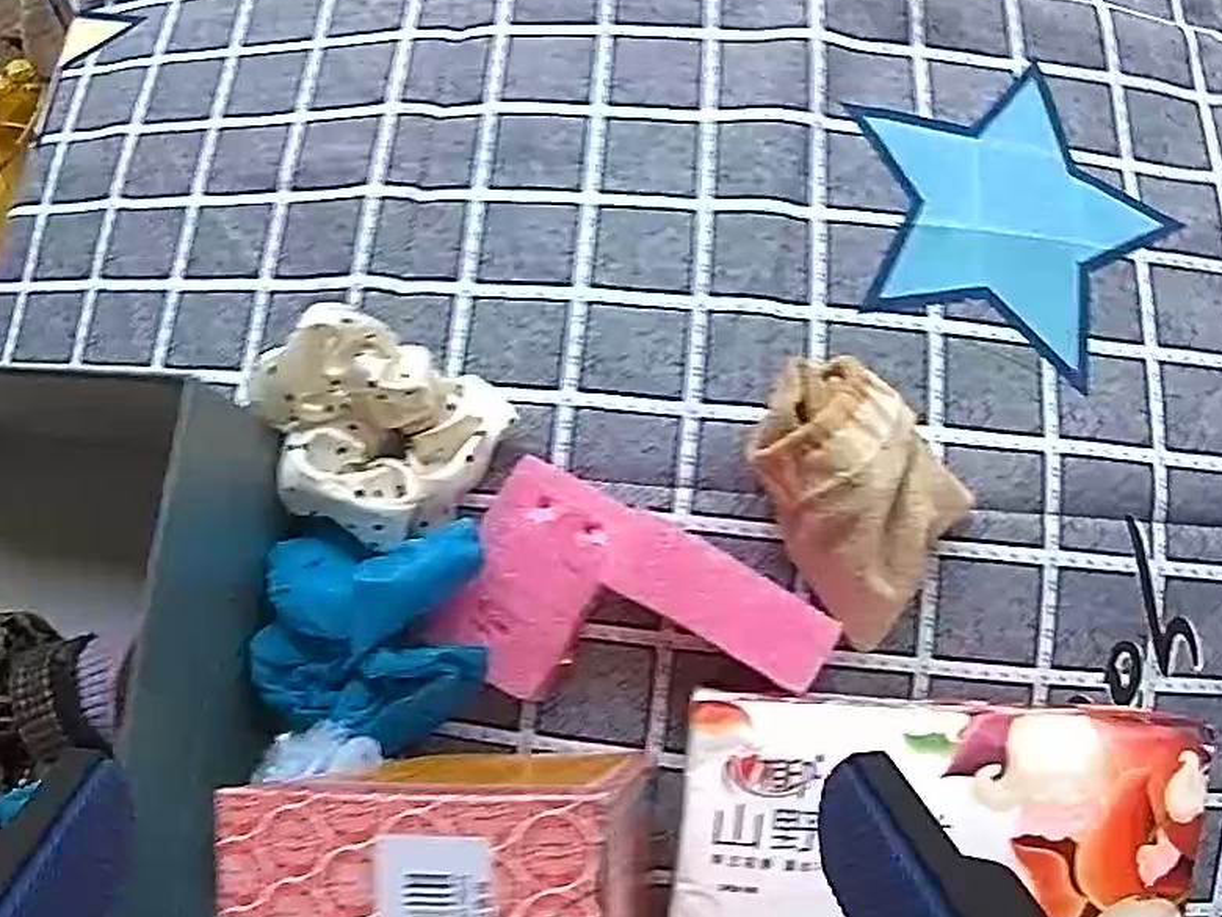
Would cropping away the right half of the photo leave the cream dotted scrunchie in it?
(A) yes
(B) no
(A) yes
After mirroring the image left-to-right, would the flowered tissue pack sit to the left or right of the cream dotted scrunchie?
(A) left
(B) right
(A) left
